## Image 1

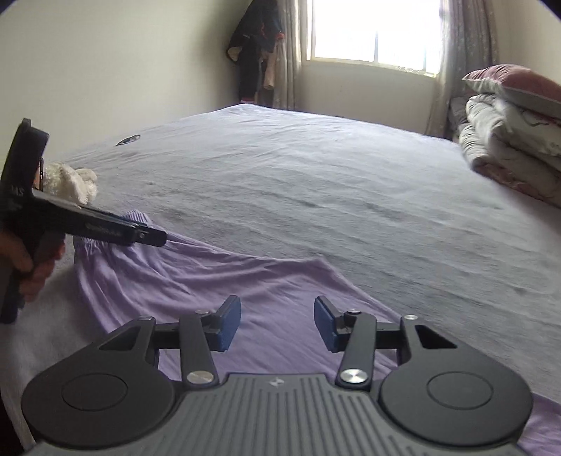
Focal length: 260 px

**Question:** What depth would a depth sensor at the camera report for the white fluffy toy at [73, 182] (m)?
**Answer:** Around 0.317 m

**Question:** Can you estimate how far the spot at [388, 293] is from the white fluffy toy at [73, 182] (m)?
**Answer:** Around 0.465 m

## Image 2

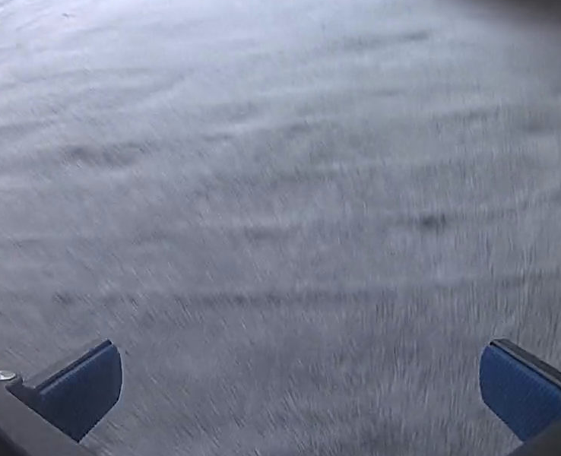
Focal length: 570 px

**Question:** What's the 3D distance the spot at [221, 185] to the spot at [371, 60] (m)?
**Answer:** Around 0.238 m

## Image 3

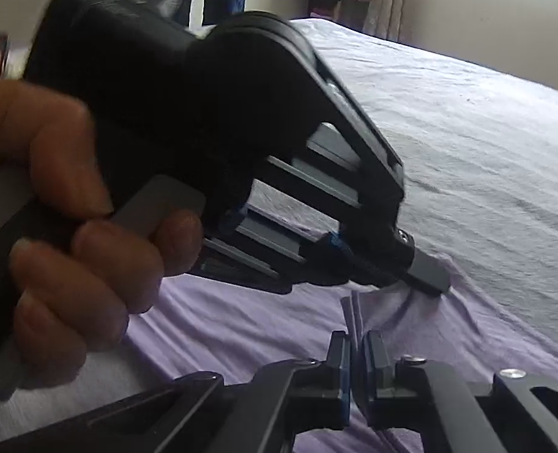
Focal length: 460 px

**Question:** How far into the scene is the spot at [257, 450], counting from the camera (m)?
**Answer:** Around 0.062 m

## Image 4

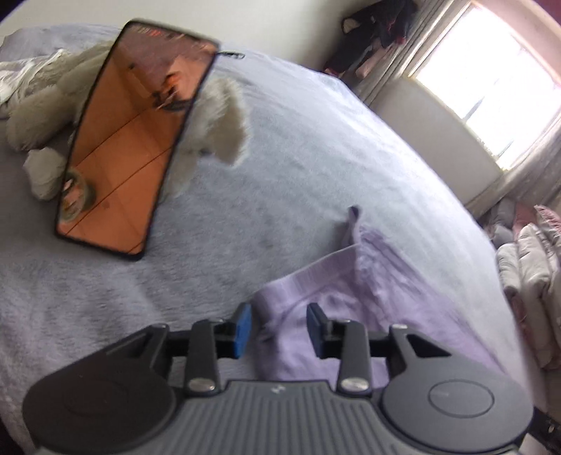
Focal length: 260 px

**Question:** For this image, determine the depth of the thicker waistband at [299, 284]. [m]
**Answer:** Around 0.201 m

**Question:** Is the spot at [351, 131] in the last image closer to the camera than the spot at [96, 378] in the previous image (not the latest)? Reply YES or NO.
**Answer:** NO

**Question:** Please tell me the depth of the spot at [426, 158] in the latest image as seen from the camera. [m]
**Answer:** Around 2.162 m

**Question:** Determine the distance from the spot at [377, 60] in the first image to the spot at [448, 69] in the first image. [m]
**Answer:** Around 0.737 m

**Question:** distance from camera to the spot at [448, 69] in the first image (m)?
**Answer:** Around 1.546 m

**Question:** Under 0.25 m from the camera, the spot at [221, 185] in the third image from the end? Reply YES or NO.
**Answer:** NO

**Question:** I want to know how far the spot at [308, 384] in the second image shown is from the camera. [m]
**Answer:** Around 0.235 m

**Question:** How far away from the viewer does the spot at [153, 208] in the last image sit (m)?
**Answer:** Around 0.153 m

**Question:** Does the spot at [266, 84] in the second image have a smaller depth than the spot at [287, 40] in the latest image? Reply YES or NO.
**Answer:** YES

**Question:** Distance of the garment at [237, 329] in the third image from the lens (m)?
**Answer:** Around 0.241 m

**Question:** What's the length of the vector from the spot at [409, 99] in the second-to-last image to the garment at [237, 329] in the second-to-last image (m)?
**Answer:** Around 0.673 m

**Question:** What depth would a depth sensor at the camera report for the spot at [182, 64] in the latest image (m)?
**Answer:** Around 0.130 m

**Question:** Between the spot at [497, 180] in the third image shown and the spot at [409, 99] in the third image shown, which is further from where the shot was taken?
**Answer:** The spot at [409, 99] in the third image shown

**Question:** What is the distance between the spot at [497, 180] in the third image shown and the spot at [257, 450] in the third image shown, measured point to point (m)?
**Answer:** Around 0.503 m

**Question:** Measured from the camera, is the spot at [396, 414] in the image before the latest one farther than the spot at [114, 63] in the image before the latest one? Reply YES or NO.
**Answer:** NO

